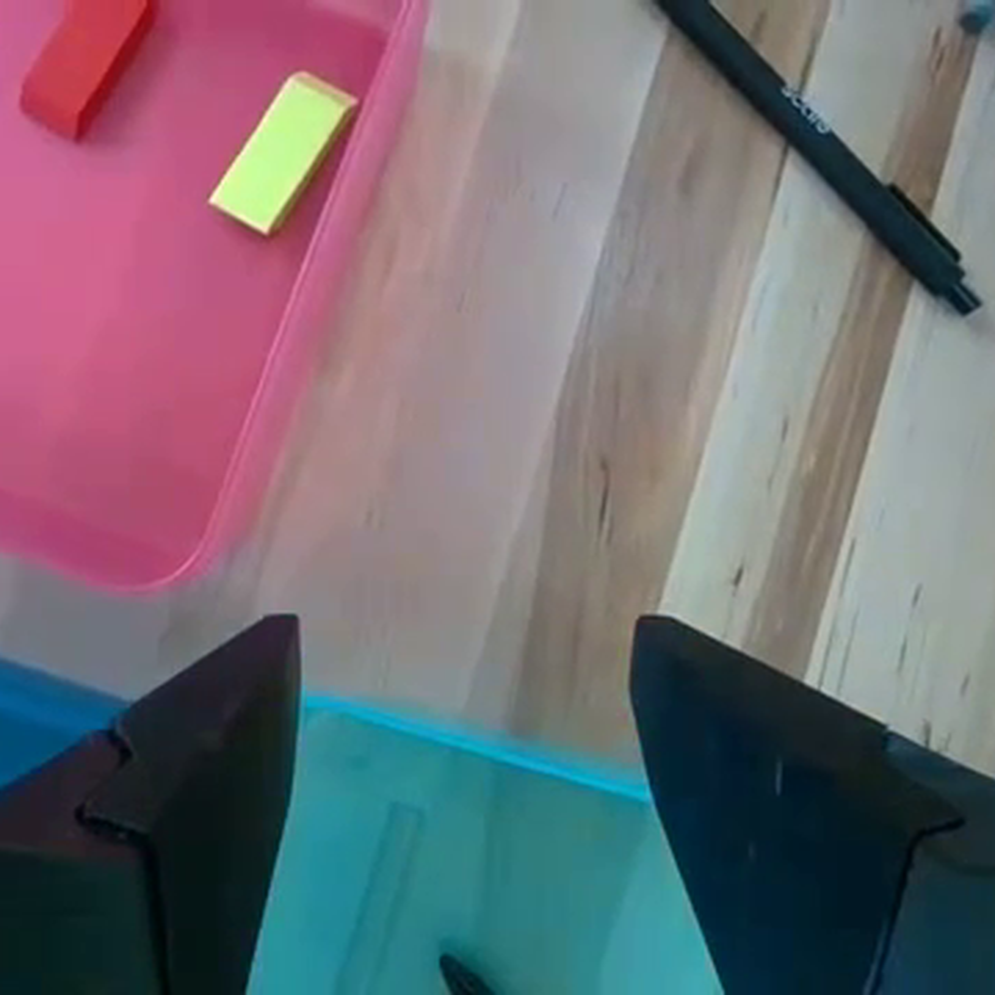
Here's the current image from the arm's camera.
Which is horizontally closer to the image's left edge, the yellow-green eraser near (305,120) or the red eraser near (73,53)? The red eraser
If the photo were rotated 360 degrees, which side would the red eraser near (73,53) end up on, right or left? Left
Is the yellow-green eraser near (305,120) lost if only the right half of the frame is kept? Yes
